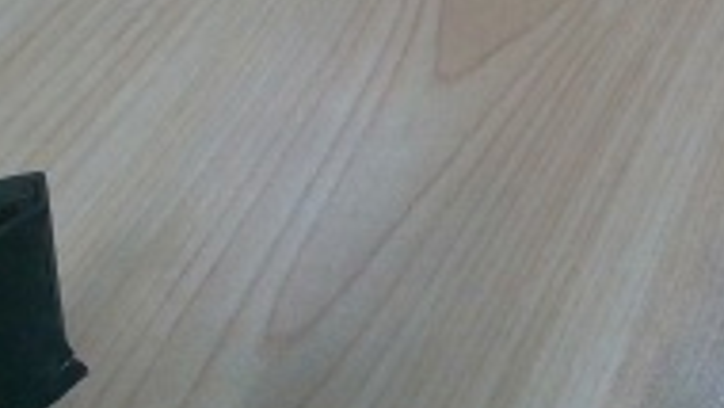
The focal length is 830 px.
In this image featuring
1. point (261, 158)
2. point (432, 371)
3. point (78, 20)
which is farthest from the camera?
point (78, 20)

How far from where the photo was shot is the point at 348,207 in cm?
13.9

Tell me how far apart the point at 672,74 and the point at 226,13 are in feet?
0.286

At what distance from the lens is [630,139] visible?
0.143 meters

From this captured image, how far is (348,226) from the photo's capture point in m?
0.137

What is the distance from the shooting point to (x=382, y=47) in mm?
159

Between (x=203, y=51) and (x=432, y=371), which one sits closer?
(x=432, y=371)

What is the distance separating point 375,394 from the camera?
0.121 m

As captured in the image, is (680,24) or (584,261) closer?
(584,261)

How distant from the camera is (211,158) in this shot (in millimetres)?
147

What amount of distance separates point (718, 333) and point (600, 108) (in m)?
0.045

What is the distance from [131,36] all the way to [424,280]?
0.080 m

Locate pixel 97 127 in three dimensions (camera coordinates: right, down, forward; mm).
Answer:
(-49, -14, 152)

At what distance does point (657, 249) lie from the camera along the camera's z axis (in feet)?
0.430

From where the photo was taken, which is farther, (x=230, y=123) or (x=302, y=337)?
(x=230, y=123)

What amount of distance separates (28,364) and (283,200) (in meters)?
0.066

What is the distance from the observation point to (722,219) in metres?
0.133

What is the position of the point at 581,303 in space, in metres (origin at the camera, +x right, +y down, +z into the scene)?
(0.034, 0.015, 0.127)

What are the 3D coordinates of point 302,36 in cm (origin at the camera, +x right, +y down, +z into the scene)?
(-1.2, -3.3, 16.2)

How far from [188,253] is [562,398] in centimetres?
6.3

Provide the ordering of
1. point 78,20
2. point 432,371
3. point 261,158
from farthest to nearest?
point 78,20
point 261,158
point 432,371

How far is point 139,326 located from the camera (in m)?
0.129
